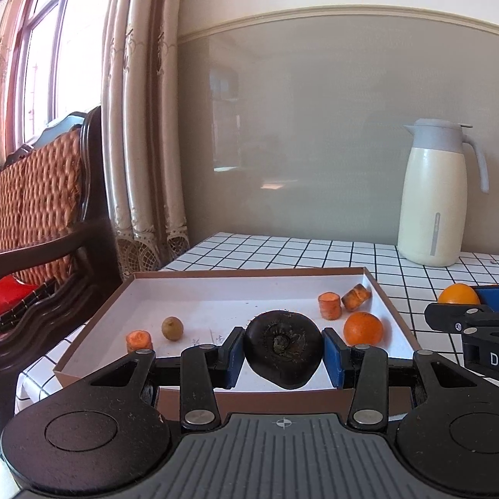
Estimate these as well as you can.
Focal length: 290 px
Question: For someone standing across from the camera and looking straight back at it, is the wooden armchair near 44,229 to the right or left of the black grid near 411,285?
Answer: right

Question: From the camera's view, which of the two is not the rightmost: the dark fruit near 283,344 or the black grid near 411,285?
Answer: the dark fruit

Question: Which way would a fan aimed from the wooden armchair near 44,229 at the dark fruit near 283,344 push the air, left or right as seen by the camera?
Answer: right

